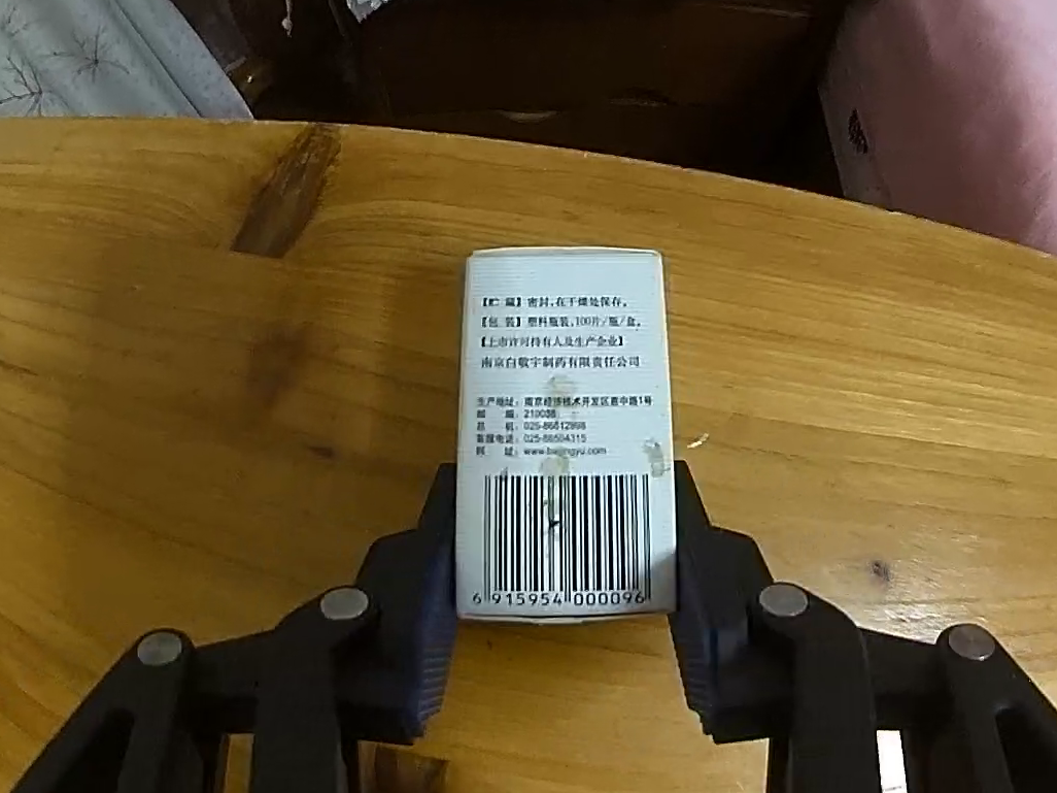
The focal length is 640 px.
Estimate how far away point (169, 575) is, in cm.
11.7
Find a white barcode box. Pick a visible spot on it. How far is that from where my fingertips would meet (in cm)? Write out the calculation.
Where the fingertips would meet: at (564, 491), depth ~ 12.9 cm
White barcode box: at (564, 377), depth ~ 10.4 cm
Forward = object depth - fingertip depth = 10.4 - 12.9 = -2.5 cm
Right of the fingertips ~ 0.0 cm
Down from the fingertips ~ -2.6 cm
Straight-line distance = sqrt(forward**2 + right**2 + down**2) = sqrt((-2.5)**2 + 0.0**2 + (-2.6)**2) = 3.6 cm
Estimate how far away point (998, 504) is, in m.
0.121
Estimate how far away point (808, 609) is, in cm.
7.4
